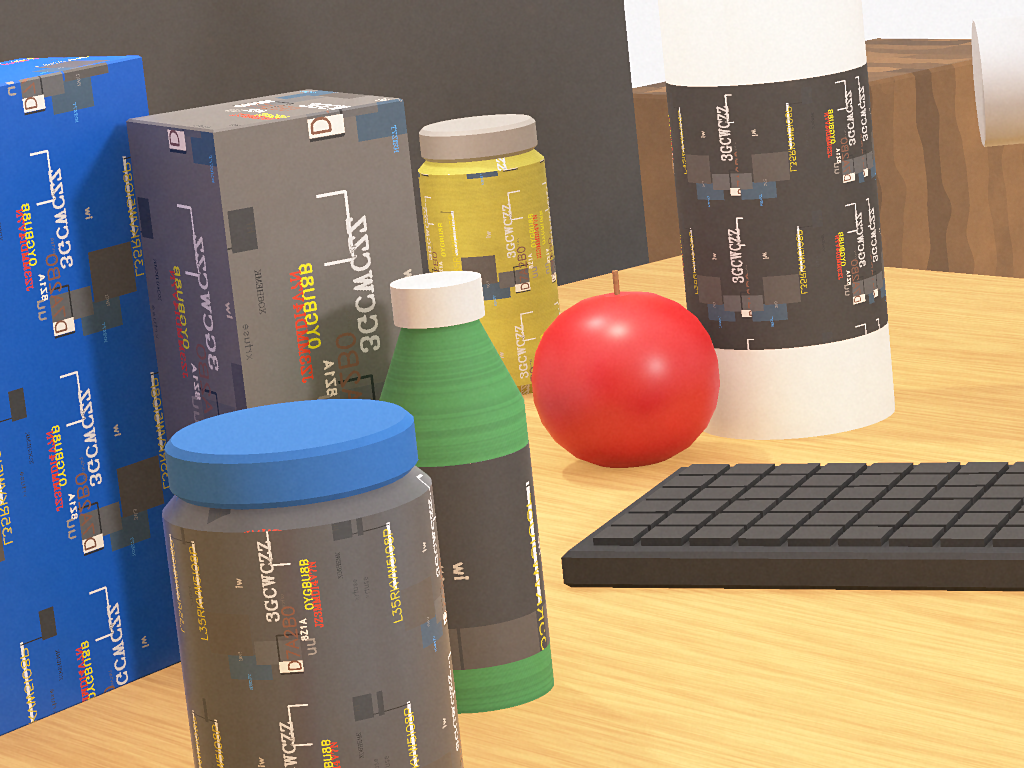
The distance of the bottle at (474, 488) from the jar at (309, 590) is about 0.196 m.
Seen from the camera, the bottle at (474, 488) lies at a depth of 1.050 m.
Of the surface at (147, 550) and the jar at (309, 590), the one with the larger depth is the surface at (147, 550).
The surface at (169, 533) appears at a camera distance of 0.880 m.
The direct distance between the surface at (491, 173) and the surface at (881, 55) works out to 2.068 m.
